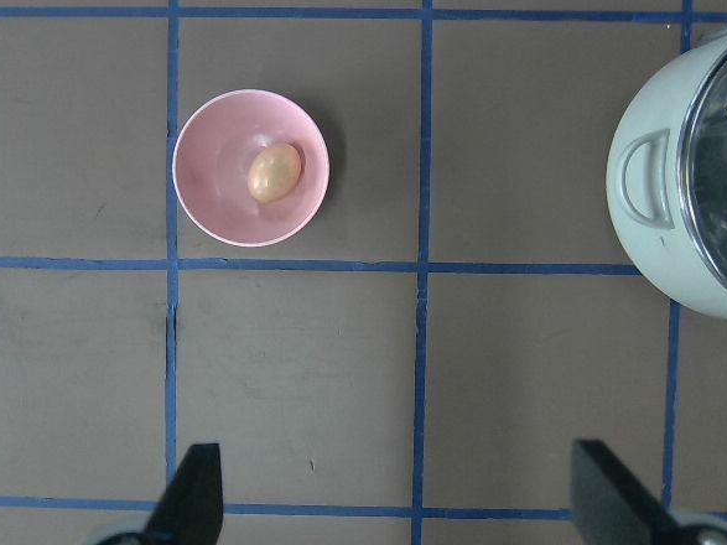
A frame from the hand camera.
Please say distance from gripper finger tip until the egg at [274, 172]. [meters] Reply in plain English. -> The distance separating the egg at [274, 172] from the fingertips is 0.381 meters.
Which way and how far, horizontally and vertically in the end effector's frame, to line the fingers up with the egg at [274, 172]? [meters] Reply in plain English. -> The alignment correction needed for the egg at [274, 172] in the end effector's frame is 0.078 meters to the left and 0.089 meters up.
